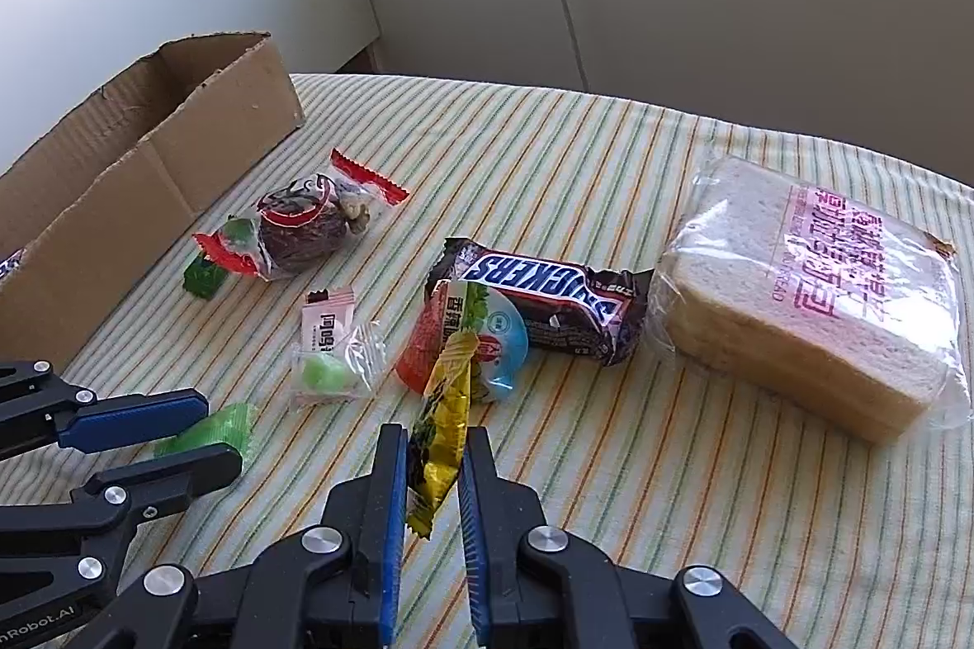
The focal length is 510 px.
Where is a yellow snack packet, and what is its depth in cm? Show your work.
Location: (438, 430)
Edge pixels: (411, 426), (465, 437)
Apparent size = sqrt((465 - 411)^2 + (437 - 426)^2) = 55 px
Real size: about 1.3 cm
Distance from the camera = focal length * real size / apparent size = 510 * 1.3 / 55 = 12.1 cm
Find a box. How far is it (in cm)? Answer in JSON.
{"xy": [126, 172], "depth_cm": 20.5}
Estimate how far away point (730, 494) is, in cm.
12.4
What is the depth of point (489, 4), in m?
0.552
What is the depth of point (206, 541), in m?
0.147
